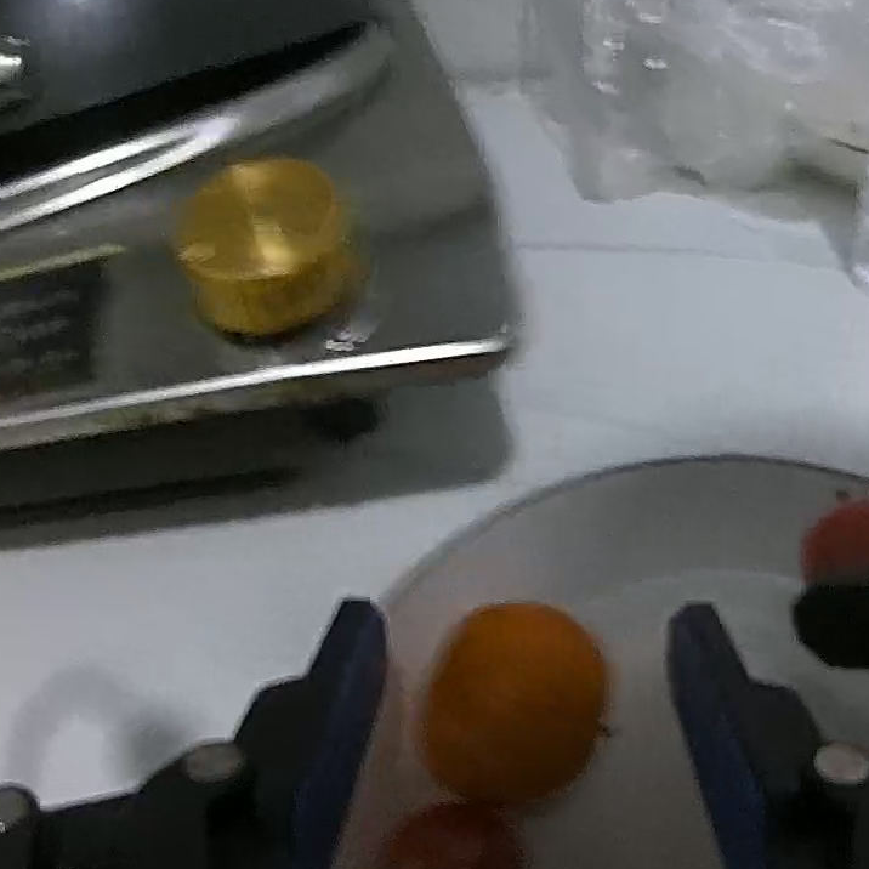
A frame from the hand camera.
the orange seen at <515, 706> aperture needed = 3.2 cm
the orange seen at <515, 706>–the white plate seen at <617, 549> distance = 6.0 cm
